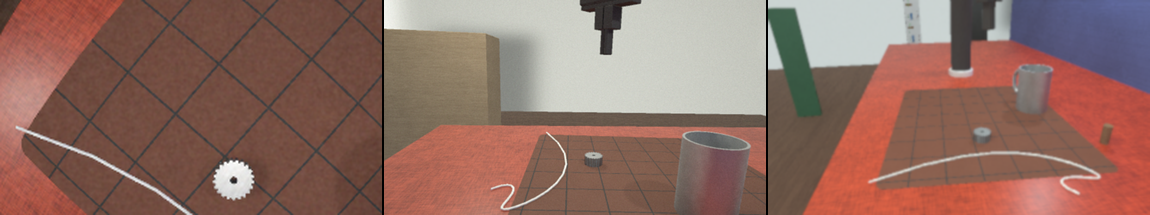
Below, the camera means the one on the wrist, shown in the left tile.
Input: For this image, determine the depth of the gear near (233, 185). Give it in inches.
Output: 12.1 in
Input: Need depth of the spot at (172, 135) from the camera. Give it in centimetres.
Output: 33.0 cm
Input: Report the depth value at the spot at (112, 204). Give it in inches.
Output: 13.3 in
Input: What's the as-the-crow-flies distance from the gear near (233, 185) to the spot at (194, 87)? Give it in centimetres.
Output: 9.2 cm
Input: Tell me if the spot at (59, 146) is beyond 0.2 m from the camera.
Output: yes
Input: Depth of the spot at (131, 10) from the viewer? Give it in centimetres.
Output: 33.3 cm
